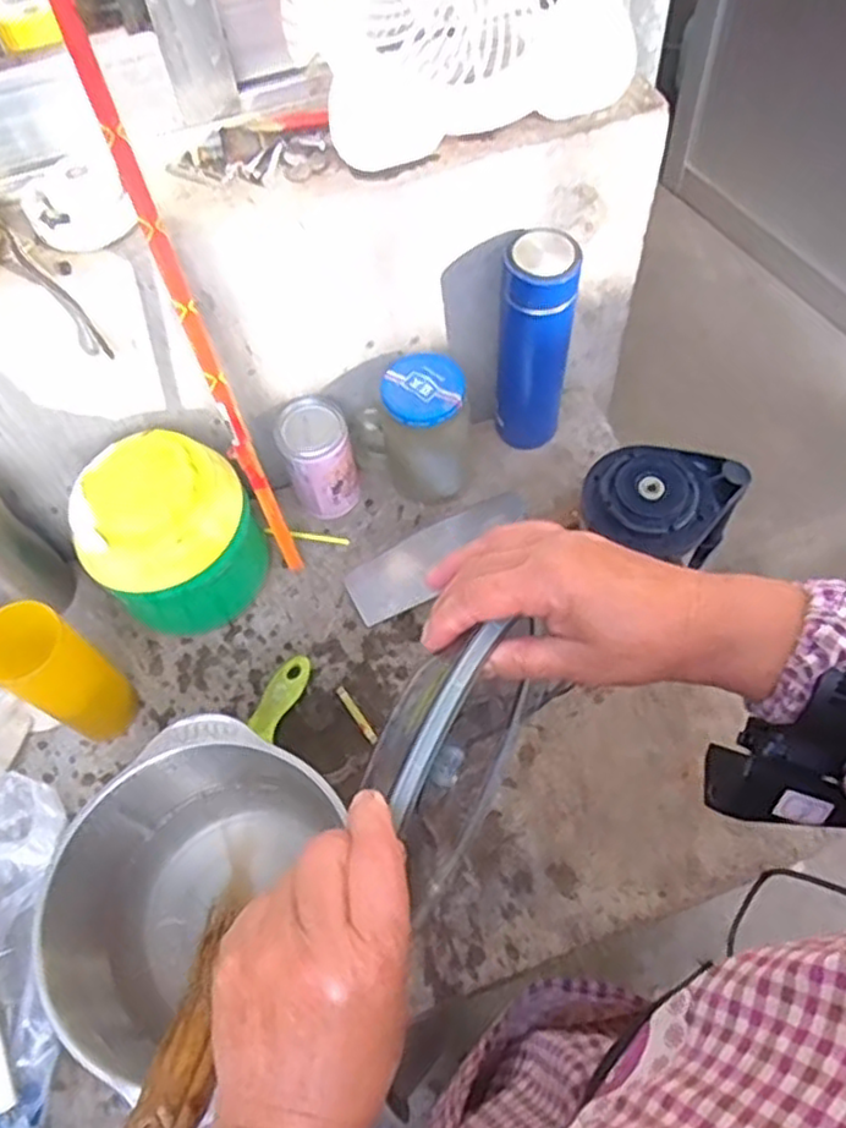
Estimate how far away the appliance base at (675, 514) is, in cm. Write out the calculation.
Edge pixels: (585, 475), (727, 523)
Real size ≈ 12.3 cm
Apparent size = √((727 - 585)² + (523 - 475)²) = 150 px
Focal length ≈ 810 px
Distance = focal length × real size / apparent size = 810 × 12.3 / 150 = 66.4 cm
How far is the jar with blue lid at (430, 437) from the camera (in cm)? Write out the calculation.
Edge pixels: (419, 351), (433, 503)
Real size ≈ 14.8 cm
Apparent size = √((433 - 419)² + (503 - 351)²) = 153 px
Distance = focal length × real size / apparent size = 810 × 14.8 / 153 = 78.4 cm
